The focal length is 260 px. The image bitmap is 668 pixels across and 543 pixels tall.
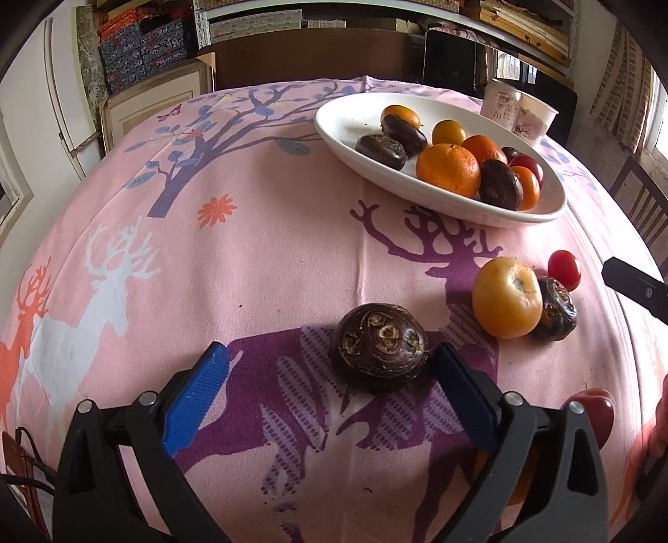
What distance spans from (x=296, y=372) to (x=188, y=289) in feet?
0.264

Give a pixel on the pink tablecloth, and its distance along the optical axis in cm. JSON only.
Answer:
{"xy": [259, 267], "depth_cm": 14.3}

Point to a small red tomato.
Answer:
(563, 269)

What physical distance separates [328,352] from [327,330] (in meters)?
0.016

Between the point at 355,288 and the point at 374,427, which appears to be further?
the point at 355,288

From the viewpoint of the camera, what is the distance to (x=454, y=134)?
7.61 inches

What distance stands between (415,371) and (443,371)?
0.054 ft

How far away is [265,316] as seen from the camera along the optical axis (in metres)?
0.126

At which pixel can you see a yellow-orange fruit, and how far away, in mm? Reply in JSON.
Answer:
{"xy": [507, 298], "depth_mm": 99}

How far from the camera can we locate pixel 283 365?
11.2 centimetres

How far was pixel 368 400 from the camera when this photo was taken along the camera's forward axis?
10.2cm

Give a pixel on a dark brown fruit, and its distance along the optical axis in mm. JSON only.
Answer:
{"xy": [382, 347], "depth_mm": 93}

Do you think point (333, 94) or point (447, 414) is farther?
point (333, 94)

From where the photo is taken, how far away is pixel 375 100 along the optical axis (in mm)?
261

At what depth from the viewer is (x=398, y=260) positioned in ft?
0.481

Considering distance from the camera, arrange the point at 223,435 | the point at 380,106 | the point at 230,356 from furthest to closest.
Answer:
the point at 380,106
the point at 230,356
the point at 223,435

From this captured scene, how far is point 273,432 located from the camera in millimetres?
93

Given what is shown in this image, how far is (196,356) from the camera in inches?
4.40

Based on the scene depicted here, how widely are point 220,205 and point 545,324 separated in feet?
0.750

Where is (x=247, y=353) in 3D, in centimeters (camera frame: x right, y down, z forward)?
(-4.0, 3.7, 11.4)

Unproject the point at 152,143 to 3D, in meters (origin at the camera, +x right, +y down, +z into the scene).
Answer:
(-0.260, -0.193, 0.272)
